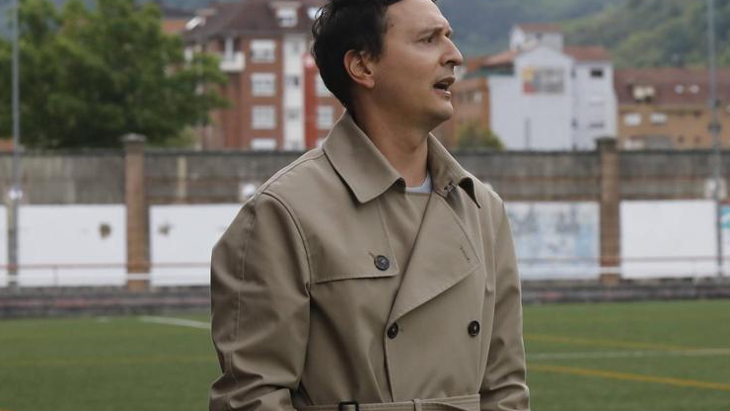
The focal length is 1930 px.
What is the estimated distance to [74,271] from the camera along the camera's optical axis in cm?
5099

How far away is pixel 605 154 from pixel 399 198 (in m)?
51.0

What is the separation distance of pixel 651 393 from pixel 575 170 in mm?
36045

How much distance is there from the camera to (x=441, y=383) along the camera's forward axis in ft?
14.7

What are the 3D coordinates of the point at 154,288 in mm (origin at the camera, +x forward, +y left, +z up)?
(49949, 5417, -2143)

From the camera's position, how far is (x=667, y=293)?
4617 cm

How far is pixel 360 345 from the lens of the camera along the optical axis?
4.37 m

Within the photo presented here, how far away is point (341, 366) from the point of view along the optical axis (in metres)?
4.45

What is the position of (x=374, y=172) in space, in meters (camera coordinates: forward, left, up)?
(4.53, -0.02, 0.08)

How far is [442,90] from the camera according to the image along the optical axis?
4.60 metres

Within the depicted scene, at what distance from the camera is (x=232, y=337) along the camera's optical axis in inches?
174

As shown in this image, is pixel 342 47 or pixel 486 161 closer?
pixel 342 47

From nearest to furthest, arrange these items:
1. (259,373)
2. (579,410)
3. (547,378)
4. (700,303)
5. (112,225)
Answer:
(259,373)
(579,410)
(547,378)
(700,303)
(112,225)

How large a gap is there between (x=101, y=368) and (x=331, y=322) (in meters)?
20.4

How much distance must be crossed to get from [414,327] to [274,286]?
34 centimetres

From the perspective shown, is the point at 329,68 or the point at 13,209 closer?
the point at 329,68

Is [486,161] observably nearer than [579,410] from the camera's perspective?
No

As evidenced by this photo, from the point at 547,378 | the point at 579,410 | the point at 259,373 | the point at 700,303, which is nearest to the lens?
the point at 259,373

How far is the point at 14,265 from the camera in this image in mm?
49470

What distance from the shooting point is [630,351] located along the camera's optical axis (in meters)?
26.2

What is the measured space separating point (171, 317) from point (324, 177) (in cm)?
3592

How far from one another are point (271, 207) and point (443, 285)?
435mm

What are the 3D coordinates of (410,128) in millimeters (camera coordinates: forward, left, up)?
(4609, -110, 183)
